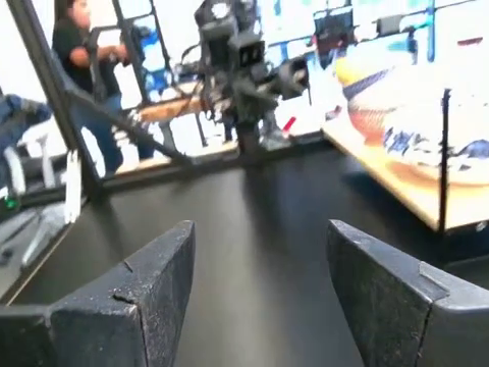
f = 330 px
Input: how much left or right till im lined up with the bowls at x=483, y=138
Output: right by 9.0 inches
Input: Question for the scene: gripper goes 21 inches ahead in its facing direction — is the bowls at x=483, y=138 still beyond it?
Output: no
